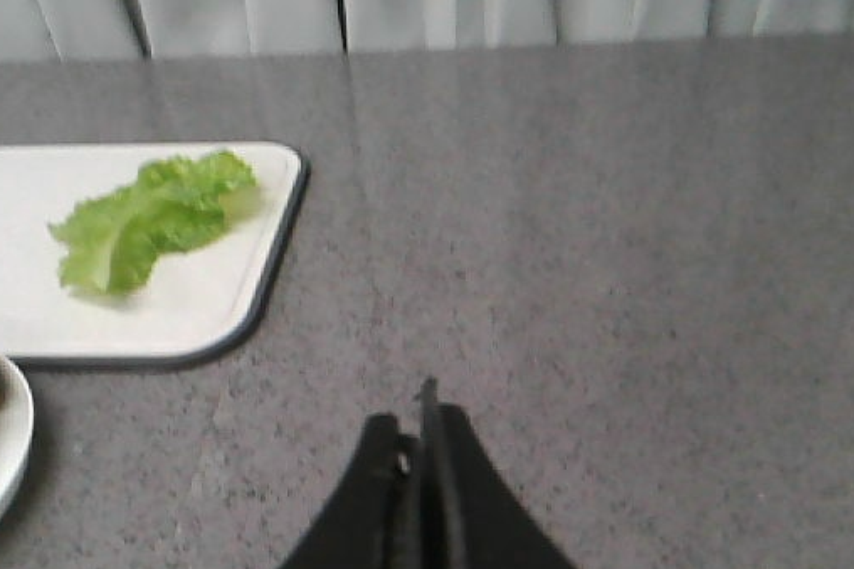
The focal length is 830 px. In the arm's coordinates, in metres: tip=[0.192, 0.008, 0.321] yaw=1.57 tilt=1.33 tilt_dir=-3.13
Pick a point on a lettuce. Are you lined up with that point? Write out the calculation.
Lettuce: at (147, 218)
Spot straight below the gripper: below the image
Error right in the image ≈ -0.182 m
Error up in the image ≈ 0.367 m
Image right, in the arm's axes = (cos(yaw), sin(yaw)) = (cos(1.57), sin(1.57)) = (0.001, 1.000)
Image up, in the arm's axes = (-sin(yaw), cos(yaw)) = (-1.000, 0.001)
Move = error right × image right + error up × image up = -0.182 × (0.001, 1.000) + 0.367 × (-1.000, 0.001) = (-0.367, -0.182) m
Target = tip + move = (0.192, 0.008) + (-0.367, -0.182) = (-0.175, -0.174) m
Length of the move = √((-0.367)² + (-0.182)²) = 0.410 m
Lined up (within 0.02 m)? 0.410 ≥ 0.02, so no
